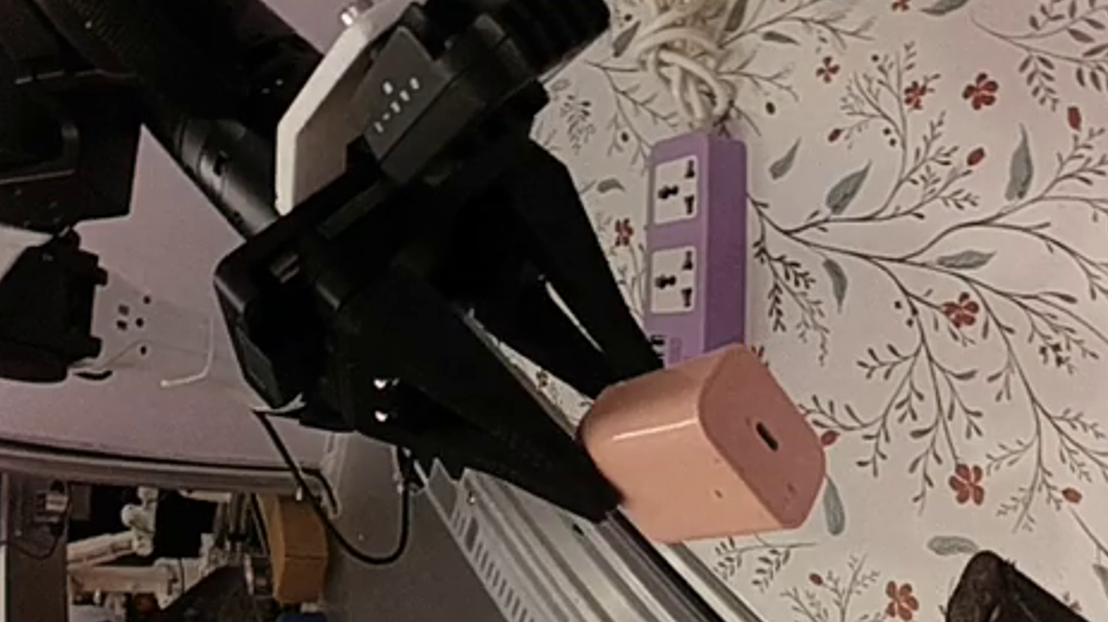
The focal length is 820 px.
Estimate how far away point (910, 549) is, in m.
0.317
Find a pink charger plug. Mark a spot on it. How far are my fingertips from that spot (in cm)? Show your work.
Where the fingertips would meet: pixel (604, 619), depth ≈ 9.3 cm
Pink charger plug: pixel (704, 448), depth ≈ 16.2 cm
Ahead = object depth - fingertip depth = 16.2 - 9.3 = 6.9 cm
Right of the fingertips ≈ 2.1 cm
Down from the fingertips ≈ -0.1 cm
Straight-line distance = √(ahead² + right² + down²) = √(6.9² + 2.1² + (-0.1)²) = 7.2 cm
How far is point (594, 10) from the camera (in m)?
0.140
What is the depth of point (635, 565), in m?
0.460
